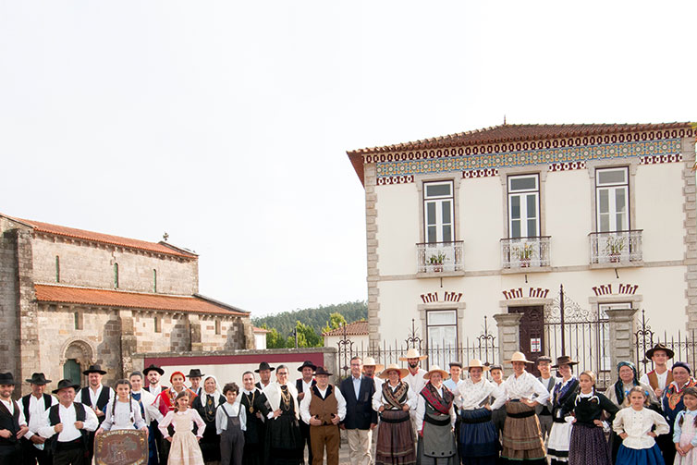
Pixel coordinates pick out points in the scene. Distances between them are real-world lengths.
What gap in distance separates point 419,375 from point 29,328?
22126mm

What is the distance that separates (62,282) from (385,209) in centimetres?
1854

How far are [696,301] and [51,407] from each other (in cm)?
1544

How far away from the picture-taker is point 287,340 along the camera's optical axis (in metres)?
63.2

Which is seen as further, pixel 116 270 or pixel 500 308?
pixel 116 270

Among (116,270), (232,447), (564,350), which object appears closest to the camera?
(232,447)

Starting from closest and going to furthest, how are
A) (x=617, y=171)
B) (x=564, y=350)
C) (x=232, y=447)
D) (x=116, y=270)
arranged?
(x=232, y=447)
(x=564, y=350)
(x=617, y=171)
(x=116, y=270)

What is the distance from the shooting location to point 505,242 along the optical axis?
18.7 m

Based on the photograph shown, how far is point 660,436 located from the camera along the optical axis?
762cm

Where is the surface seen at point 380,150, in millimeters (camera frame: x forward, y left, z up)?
(19410, -889, 2245)

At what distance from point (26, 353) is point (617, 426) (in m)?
24.8

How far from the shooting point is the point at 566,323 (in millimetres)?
17053

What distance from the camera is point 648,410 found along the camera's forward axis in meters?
7.17

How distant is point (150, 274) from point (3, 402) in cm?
2933

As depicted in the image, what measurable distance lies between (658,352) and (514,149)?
1148 cm

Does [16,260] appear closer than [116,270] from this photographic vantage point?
Yes

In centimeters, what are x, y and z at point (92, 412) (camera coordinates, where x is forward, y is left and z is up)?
(860, 314, -222)

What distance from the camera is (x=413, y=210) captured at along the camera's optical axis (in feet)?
63.5

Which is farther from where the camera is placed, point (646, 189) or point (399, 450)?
point (646, 189)

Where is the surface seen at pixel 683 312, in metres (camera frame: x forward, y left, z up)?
(17.75, -8.66, -2.06)

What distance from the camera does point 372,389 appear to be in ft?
32.3

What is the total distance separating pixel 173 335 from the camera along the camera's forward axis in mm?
34702

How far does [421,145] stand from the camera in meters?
19.2
